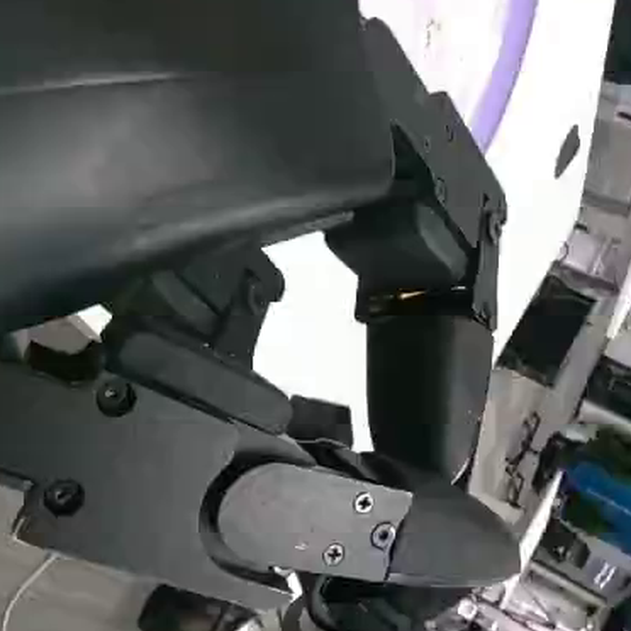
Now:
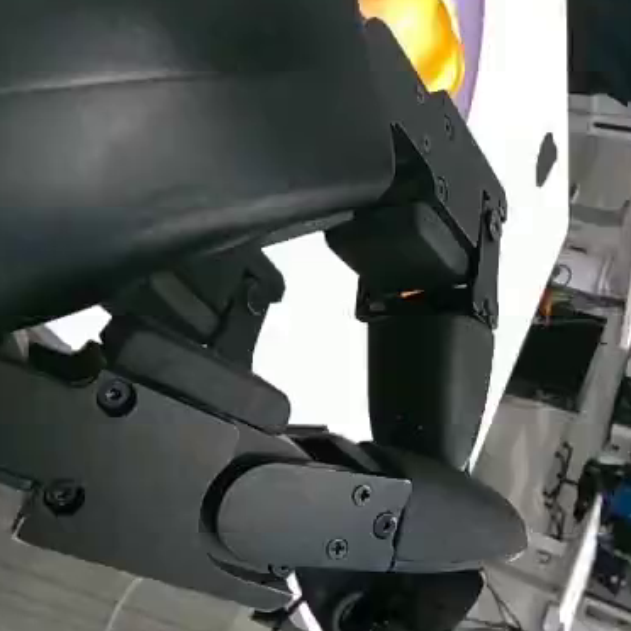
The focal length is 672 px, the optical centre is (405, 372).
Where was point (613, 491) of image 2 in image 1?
[573, 466]
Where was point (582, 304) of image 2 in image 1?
[574, 282]
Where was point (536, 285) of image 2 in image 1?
[537, 274]
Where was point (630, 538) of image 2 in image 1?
[582, 512]
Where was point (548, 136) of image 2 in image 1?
[574, 128]
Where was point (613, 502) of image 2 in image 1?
[571, 477]
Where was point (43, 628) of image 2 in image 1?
[1, 533]
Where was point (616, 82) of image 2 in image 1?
out of view
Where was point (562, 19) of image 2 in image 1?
[608, 13]
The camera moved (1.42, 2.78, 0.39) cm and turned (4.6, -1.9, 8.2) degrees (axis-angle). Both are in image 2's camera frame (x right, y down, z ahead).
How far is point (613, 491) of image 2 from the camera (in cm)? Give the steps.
Same point in image 1: (573, 466)
Lens distortion: small
With the camera's turn undone = (573, 466) rotated by (-4.6, 1.9, -8.2) degrees = (615, 495)
Shift in y = 495 − 491 = 4 px, too small to triangulate
Depth by eye ≈ 492.7 cm
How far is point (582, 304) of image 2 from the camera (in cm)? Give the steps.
Same point in image 1: (574, 282)
Lens distortion: small
With the camera's turn undone = (574, 282) rotated by (-4.6, 1.9, -8.2) degrees = (585, 311)
Shift in y = 311 − 304 = 7 px, too small to triangulate
Depth by eye ≈ 256.8 cm
